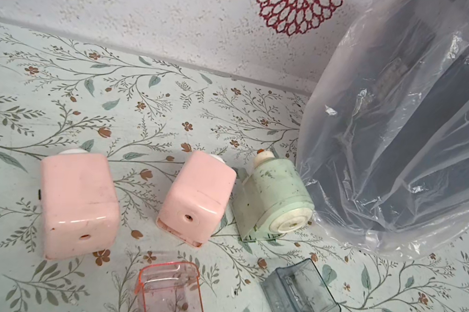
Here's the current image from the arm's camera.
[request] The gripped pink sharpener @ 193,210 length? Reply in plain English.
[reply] At full length, the gripped pink sharpener @ 193,210 measures close to 80mm.
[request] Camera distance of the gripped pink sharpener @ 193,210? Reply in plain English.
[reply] The scene depth at the gripped pink sharpener @ 193,210 is 273mm.
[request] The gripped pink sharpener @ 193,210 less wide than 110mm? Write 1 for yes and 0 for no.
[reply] 1
